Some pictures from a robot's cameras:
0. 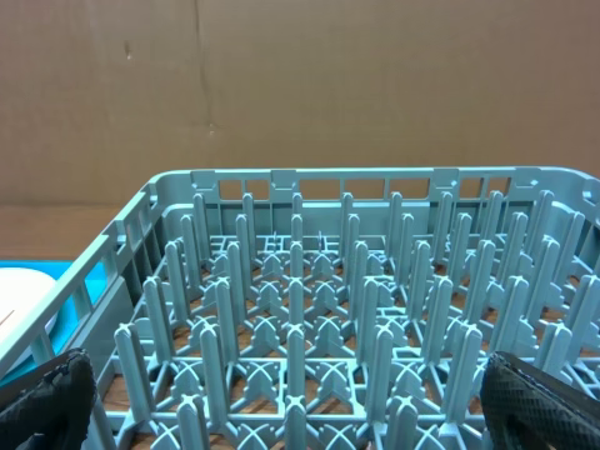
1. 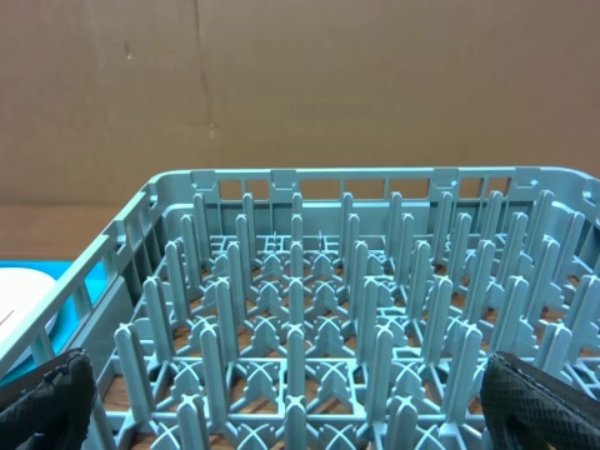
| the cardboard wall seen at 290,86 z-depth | 21.6 inches |
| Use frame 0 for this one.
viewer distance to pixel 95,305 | 12.2 inches |
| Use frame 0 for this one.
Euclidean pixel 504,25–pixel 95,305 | 21.7 inches |
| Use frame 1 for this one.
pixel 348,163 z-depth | 23.5 inches |
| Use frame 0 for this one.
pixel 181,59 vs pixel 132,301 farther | pixel 181,59 |
